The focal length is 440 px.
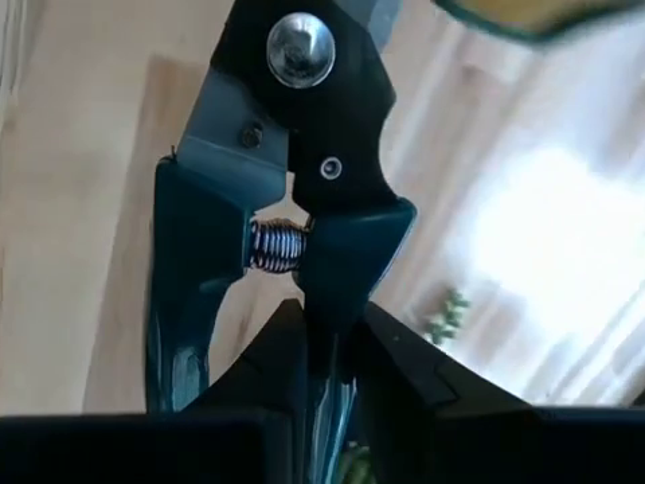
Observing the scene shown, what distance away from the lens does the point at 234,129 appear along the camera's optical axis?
0.275ft

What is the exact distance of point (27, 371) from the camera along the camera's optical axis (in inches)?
8.59

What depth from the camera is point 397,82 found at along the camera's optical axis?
0.680ft

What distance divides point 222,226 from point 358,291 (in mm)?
31

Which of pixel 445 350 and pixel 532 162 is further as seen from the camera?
pixel 445 350

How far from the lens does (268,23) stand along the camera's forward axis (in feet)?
0.257

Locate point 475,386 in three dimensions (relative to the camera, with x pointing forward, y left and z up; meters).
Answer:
(0.065, -0.022, -0.021)

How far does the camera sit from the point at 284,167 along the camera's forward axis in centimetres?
8.6

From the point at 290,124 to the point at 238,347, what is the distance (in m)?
0.199

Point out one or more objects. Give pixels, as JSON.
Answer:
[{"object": "black pruning shears", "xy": [285, 175]}]

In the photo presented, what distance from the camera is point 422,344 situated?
0.265 feet

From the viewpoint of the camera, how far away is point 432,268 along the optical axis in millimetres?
281

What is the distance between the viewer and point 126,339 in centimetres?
22.9

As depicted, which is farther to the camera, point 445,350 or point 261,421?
point 445,350

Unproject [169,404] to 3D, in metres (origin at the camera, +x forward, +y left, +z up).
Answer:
(0.098, 0.035, -0.038)

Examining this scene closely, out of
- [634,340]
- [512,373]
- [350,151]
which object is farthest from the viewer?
[634,340]

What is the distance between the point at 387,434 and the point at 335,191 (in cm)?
4.6

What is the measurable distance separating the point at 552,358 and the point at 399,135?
28.4 centimetres
